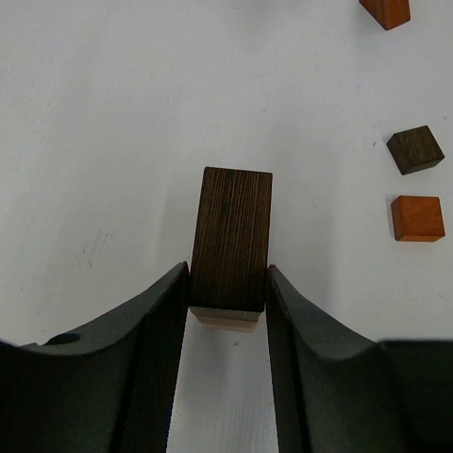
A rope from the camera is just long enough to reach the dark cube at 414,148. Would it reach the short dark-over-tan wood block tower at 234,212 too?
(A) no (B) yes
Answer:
B
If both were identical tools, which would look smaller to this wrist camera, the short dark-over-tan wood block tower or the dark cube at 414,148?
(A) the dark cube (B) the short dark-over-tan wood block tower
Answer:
A
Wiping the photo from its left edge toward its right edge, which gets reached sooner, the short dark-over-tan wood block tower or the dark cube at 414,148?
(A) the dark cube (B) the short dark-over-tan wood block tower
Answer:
B
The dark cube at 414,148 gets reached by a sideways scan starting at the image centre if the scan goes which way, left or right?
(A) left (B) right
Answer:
B
